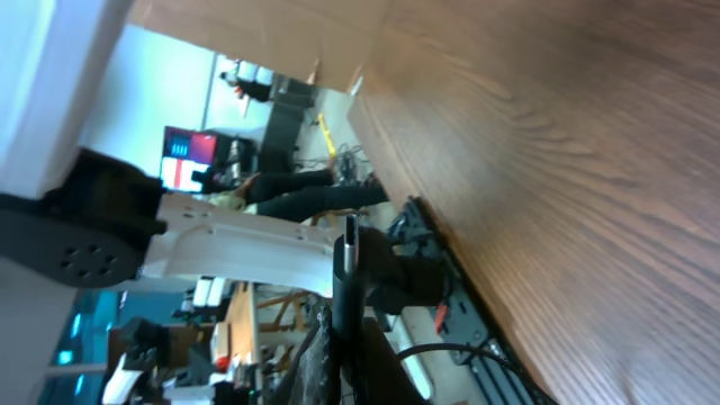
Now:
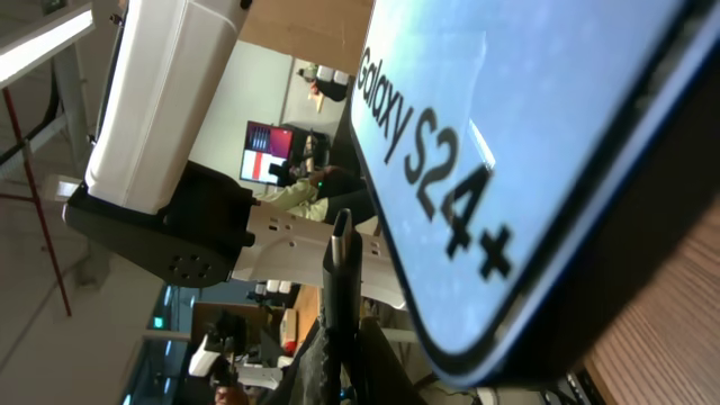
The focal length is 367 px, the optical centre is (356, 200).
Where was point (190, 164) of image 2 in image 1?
[86, 152]
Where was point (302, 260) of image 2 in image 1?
[224, 249]
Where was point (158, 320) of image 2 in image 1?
[64, 354]
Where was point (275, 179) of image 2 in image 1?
[198, 187]
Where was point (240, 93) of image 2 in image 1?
[155, 97]
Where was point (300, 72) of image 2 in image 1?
[222, 76]
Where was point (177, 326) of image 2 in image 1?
[89, 358]
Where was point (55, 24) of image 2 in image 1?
out of view
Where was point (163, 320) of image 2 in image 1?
[72, 353]
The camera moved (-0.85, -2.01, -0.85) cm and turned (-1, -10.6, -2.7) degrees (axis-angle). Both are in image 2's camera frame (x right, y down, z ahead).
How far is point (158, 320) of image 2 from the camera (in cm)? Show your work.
Match in image 1: (64, 354)
Lens distortion: small
Without the rotation = (64, 354) rotated by (1, 10.6, 2.7) degrees = (157, 319)
Shift in x = 157 - 158 = -1 px, too small to triangulate
Depth ≈ 422.6 cm
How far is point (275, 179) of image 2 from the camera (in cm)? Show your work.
Match in image 1: (198, 187)
Lens distortion: small
Without the rotation = (198, 187) rotated by (1, 10.6, 2.7) degrees = (274, 176)
Shift in y = 176 - 179 = -3 px, too small to triangulate
Depth ≈ 315.2 cm
